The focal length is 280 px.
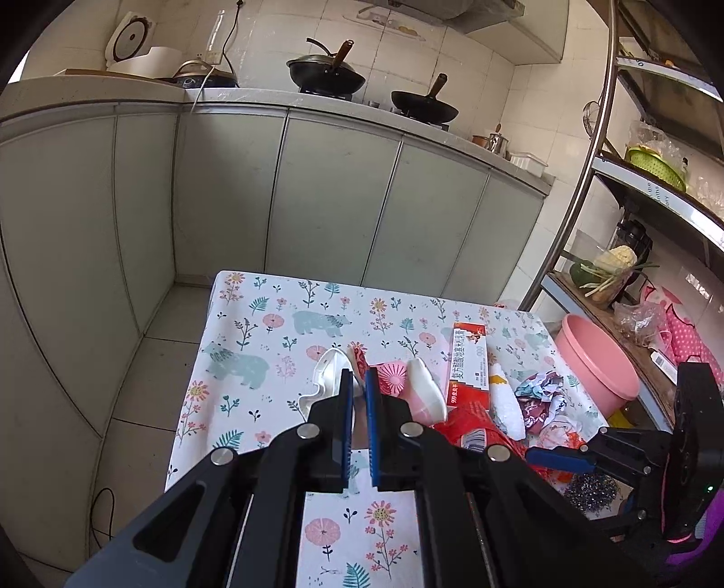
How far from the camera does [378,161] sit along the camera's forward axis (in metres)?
0.858

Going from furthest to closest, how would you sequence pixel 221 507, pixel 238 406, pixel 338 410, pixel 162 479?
1. pixel 162 479
2. pixel 238 406
3. pixel 338 410
4. pixel 221 507

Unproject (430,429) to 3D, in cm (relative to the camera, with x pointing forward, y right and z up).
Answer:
(7.9, 2.2, -3.8)

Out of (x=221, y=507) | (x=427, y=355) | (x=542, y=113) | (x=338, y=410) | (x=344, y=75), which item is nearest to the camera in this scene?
(x=221, y=507)

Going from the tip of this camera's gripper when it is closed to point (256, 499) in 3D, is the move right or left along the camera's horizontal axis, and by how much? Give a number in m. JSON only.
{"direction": "left", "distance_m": 0.023}

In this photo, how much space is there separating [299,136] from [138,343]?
83.5cm

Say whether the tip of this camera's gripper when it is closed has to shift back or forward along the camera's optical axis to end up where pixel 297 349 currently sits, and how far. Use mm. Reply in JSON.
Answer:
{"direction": "forward", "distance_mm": 134}

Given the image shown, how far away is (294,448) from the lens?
0.228 feet

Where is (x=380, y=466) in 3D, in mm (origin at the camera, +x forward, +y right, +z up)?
(68, 5, -43)

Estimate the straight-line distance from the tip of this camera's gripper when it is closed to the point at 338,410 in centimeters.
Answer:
3.9

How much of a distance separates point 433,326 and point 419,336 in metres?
0.036

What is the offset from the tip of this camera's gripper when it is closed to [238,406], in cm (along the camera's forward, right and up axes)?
(6.5, -9.6, -4.3)

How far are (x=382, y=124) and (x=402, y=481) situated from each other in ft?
3.147

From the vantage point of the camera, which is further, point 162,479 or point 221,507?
point 162,479

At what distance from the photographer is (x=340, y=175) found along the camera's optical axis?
2.836 feet

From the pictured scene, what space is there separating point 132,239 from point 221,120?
17.93 inches

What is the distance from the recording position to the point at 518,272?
1.236 m

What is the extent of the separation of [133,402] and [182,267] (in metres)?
0.572

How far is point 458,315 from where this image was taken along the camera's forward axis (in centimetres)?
38.1

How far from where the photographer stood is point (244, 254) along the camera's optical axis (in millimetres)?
963

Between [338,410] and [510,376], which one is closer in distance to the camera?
[338,410]

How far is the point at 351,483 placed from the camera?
0.559ft

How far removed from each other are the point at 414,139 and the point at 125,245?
0.950 metres

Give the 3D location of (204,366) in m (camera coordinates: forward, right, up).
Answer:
(0.208, -0.133, -0.050)

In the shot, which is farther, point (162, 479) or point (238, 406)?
point (162, 479)

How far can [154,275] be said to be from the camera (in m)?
0.743

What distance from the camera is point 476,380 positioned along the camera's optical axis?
0.245m
